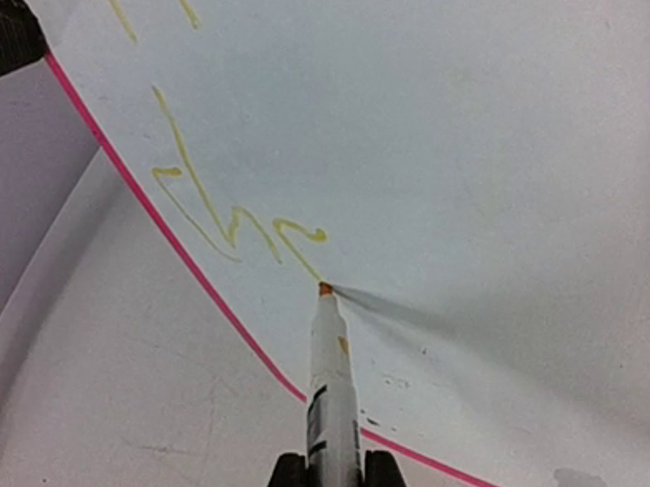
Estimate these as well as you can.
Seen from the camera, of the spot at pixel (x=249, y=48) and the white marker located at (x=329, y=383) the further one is the white marker located at (x=329, y=383).
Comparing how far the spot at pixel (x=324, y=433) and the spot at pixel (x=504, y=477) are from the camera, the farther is the spot at pixel (x=504, y=477).
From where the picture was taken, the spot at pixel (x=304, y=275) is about 14.8 cm away.
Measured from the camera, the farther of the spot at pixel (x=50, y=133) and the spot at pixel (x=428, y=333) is the spot at pixel (x=50, y=133).
